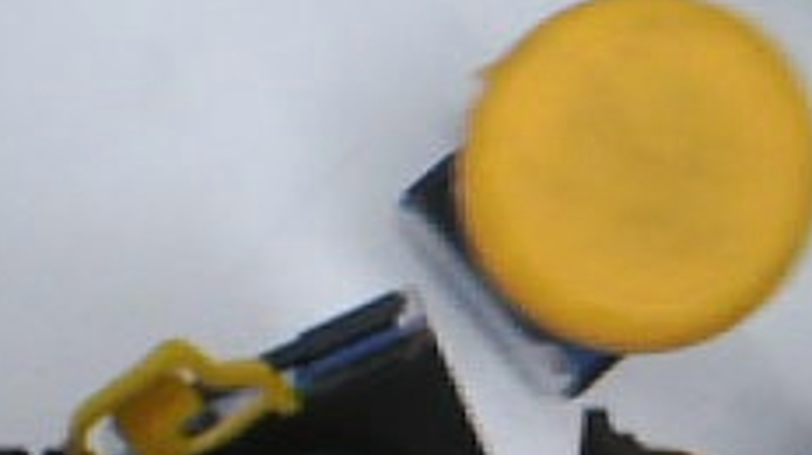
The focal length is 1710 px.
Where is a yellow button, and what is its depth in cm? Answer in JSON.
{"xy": [638, 176], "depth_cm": 17.4}
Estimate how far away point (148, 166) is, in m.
0.248
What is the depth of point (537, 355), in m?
0.227
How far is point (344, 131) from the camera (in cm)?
25.0
